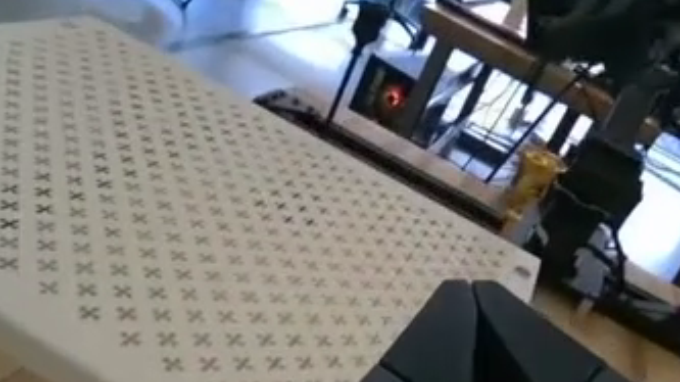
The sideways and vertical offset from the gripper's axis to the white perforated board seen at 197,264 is 0.10 metres left and 0.06 metres down.
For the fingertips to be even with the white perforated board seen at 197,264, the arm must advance 0.14 metres.
